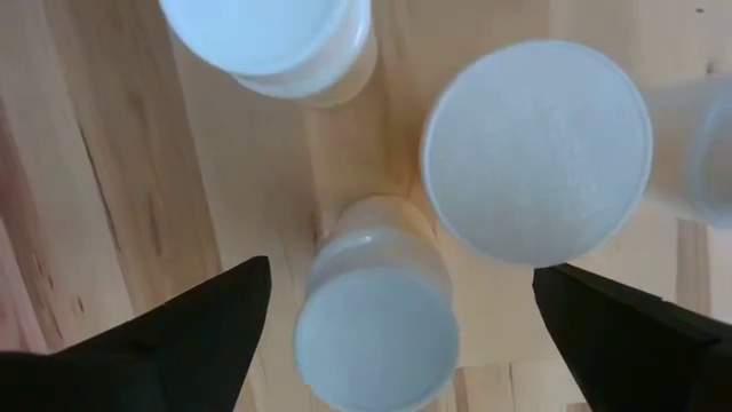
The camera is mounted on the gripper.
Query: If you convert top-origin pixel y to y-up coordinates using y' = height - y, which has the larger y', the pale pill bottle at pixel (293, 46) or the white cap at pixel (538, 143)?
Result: the pale pill bottle
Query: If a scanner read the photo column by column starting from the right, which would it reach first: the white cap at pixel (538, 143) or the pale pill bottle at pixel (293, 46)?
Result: the white cap
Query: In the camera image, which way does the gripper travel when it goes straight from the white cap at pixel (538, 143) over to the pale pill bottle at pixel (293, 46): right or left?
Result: left
